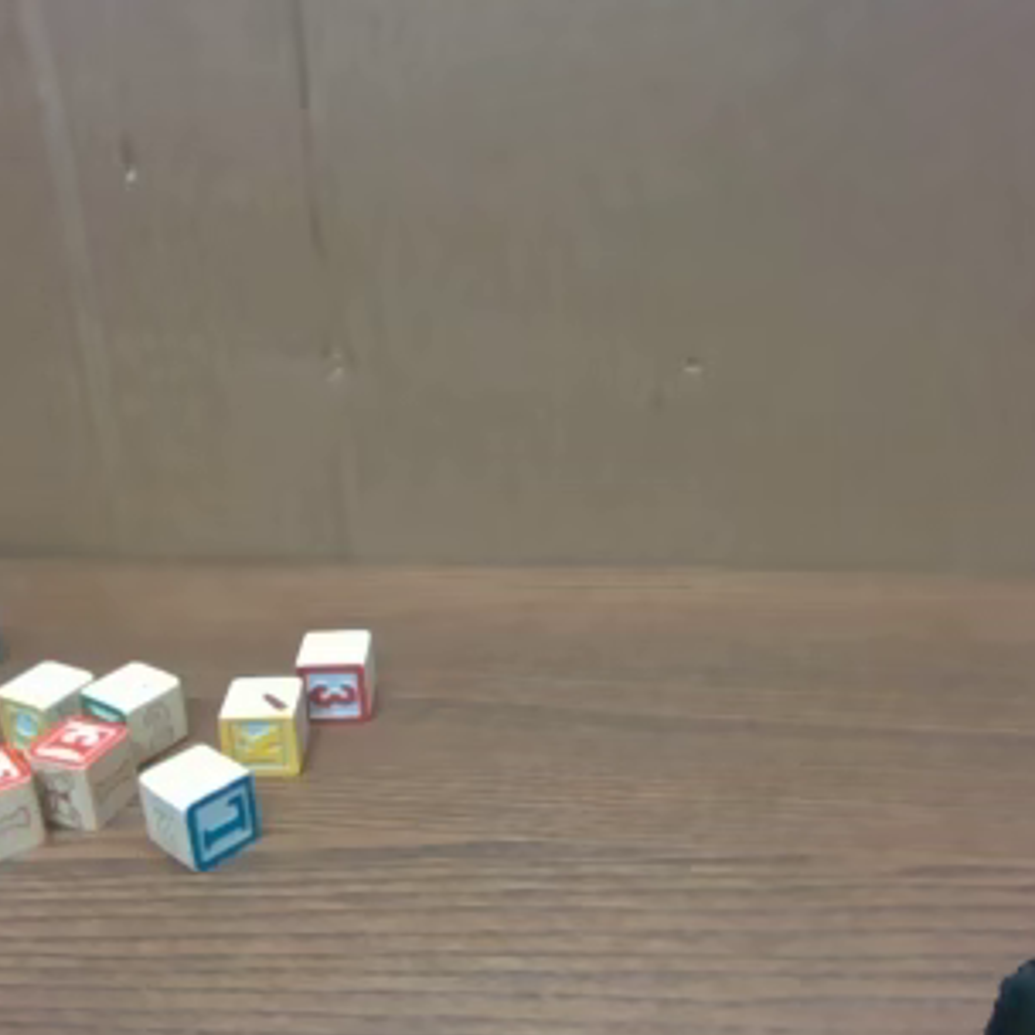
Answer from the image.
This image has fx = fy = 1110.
To hold on to the yellow-faced cube at (263,699) with a single half-width crop, which side should I cut away, left or right?
(A) right
(B) left
A
Suppose the yellow-faced cube at (263,699) gets flicked horizontally so it leaves the picture as soon as possible. Does it go right or left?
(A) left
(B) right
A
